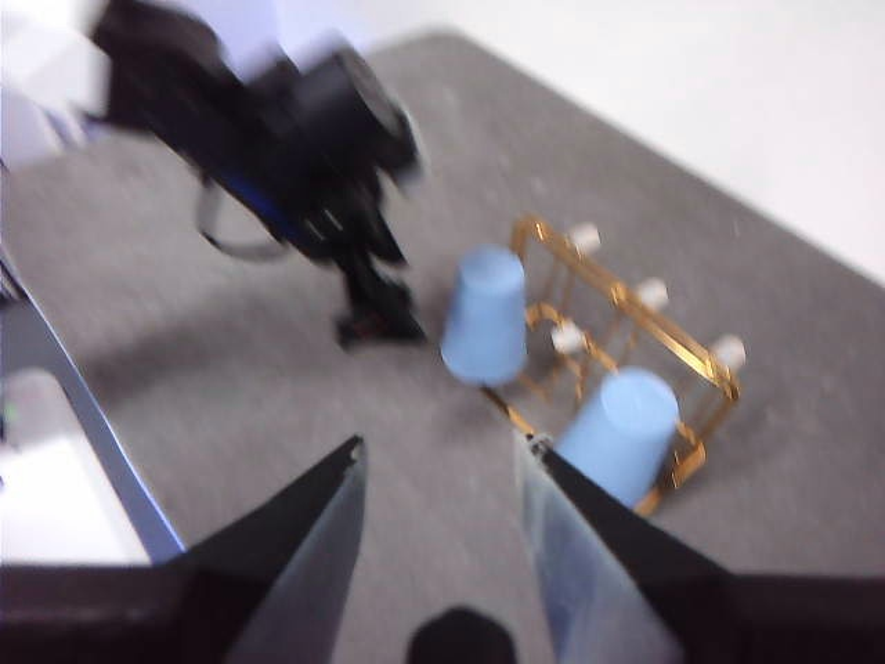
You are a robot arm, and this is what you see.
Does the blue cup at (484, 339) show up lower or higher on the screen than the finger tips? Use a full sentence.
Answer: The blue cup at (484, 339) is higher in the picture.
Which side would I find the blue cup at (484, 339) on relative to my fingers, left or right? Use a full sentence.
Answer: To line up with the blue cup at (484, 339), the gripper must shift right.
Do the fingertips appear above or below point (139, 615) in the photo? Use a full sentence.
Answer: The fingertips appear above point (139, 615) in the photo.
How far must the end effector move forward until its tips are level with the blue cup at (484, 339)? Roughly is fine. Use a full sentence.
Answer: Looking down the gripper's axis, the fingertips are behind the blue cup at (484, 339) by 386 mm.
